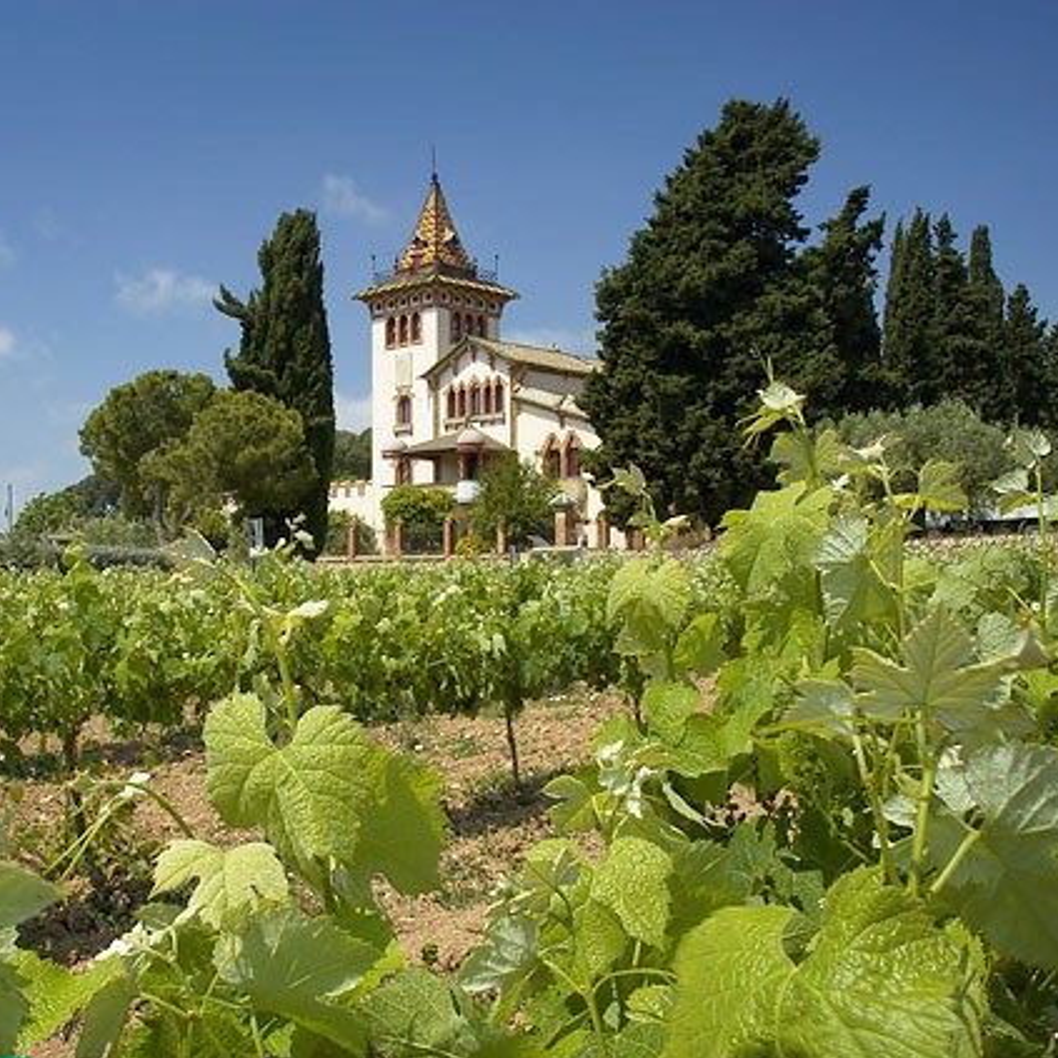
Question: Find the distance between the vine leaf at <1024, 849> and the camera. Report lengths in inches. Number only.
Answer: 27.5

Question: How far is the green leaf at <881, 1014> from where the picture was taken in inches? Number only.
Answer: 27.0

